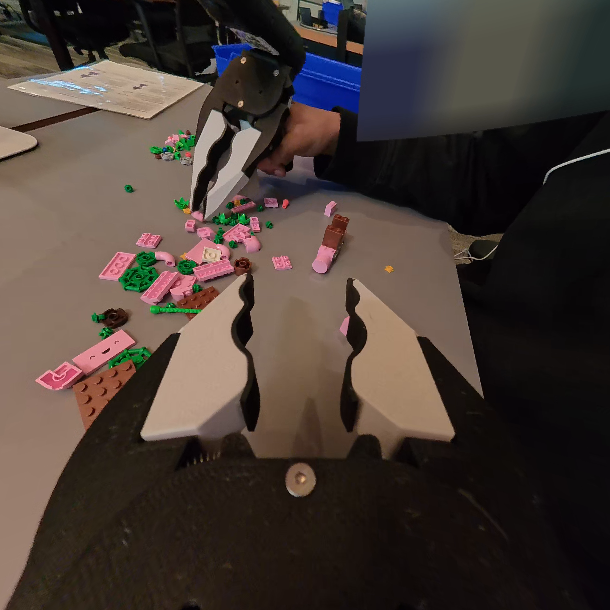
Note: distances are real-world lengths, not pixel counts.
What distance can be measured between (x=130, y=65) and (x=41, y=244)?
0.65 metres

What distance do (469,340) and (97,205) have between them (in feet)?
1.30

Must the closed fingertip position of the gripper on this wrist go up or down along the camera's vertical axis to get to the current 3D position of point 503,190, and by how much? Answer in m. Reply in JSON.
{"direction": "up", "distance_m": 0.130}

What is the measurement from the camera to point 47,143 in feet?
1.07

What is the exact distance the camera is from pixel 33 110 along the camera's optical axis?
37.6 centimetres

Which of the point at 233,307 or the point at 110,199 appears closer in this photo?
the point at 233,307

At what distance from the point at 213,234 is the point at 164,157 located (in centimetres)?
18.4

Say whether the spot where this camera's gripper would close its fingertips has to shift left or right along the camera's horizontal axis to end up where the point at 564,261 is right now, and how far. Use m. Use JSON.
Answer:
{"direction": "right", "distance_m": 0.210}

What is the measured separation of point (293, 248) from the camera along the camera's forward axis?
28.1cm

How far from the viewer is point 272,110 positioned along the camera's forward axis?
24.0 centimetres

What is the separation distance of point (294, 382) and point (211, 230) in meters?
0.18

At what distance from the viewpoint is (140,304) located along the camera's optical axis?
7.99 inches

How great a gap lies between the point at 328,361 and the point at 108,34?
2.98 m

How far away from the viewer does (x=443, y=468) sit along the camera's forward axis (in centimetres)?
5.6

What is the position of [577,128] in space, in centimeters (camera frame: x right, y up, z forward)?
(26.5, 17.2, 24.9)

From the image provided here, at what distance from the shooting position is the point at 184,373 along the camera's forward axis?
0.254 ft

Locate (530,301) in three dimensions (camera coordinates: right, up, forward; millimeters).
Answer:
(196, 3, 222)

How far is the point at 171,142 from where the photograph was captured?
14.61 inches

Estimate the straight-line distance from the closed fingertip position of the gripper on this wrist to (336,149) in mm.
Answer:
251

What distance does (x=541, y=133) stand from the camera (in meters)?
0.27

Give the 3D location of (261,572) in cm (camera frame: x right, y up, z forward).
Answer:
(-0.7, -4.1, 3.9)

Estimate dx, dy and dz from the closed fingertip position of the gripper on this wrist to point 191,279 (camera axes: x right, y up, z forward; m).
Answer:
(-0.098, 0.008, 0.069)

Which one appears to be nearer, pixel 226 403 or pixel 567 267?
pixel 226 403

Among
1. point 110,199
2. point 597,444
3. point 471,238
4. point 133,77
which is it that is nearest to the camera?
point 597,444

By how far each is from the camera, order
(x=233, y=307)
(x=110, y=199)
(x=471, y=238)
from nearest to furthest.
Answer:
1. (x=233, y=307)
2. (x=110, y=199)
3. (x=471, y=238)

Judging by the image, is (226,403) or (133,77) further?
(133,77)

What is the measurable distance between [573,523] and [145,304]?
0.32 meters
